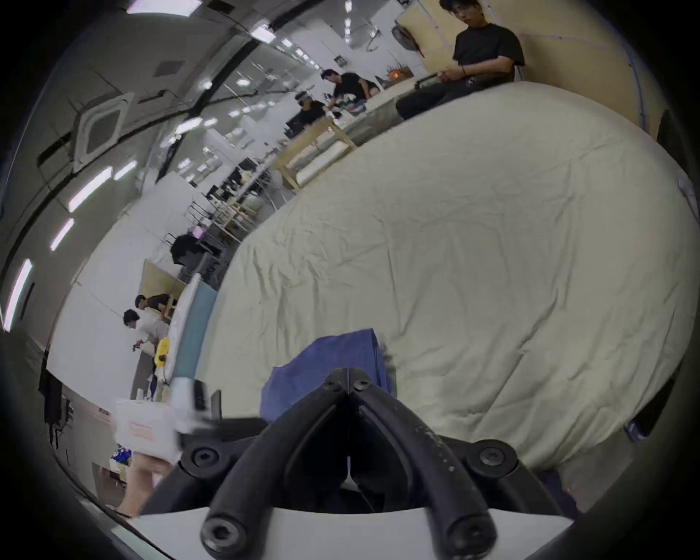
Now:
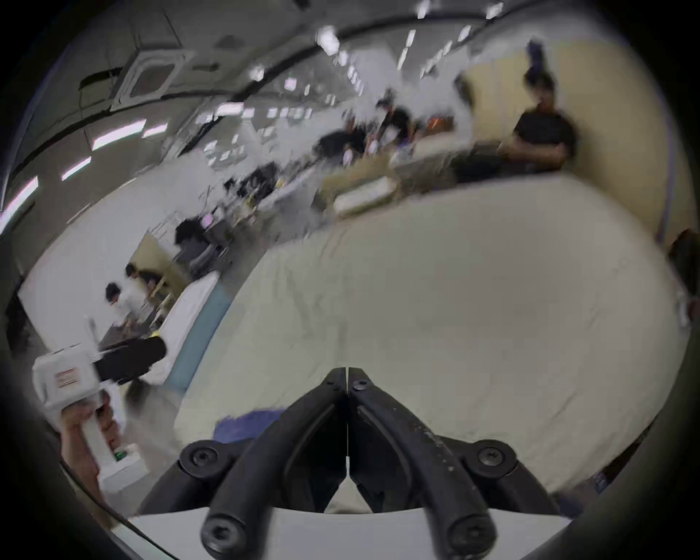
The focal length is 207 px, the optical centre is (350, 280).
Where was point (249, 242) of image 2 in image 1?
[243, 240]
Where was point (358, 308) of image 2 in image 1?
[298, 265]
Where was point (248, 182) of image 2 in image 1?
[226, 185]
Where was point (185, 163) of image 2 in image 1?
[164, 188]
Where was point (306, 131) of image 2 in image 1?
[273, 121]
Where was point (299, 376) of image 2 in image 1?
[256, 340]
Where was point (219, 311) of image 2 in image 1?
[208, 306]
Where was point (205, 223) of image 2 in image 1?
[196, 235]
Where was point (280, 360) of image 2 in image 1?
[245, 331]
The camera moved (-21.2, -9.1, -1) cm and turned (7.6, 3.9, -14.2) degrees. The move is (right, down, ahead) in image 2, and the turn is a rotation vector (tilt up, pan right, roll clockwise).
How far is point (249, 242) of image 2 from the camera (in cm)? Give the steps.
Same point in image 1: (243, 240)
Lens distortion: too large to triangulate
Estimated depth ≈ 381.0 cm
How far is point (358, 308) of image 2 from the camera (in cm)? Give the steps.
Same point in image 1: (298, 265)
Lens distortion: small
Without the rotation = (298, 265) rotated by (-7.6, -3.9, 14.2) degrees = (285, 278)
Shift in x = 285 - 358 = -73 px
Pixels from centre = 285 - 350 = -65 px
Depth = (focal length × move right - pixels from centre × move ahead) / shift = (207 × (-21.2) - (-65) × (-1)) / (-73) = (-4388.4 - 65) / (-73) = -4453.4 / (-73) = 61.0 cm
